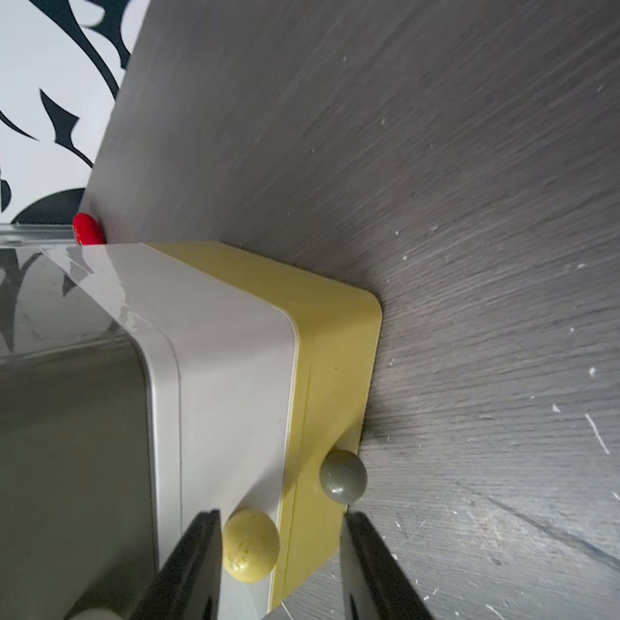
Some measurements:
Prompt: How far past the fingertips, in the pointing direction, is the round grey-green knob in cm?
Response: 8.8

Prompt: The gripper must shift which way to line up with the round grey-green knob, left or right?
Response: right

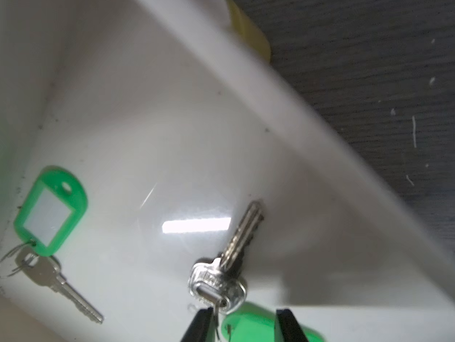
Prompt: How far past the fingertips, in the pointing direction, is the green tag near (55, 205) in cm?
Response: 2.8

Prompt: The gripper must shift which way to line up with the green tag near (55, 205), left or right?
Response: left

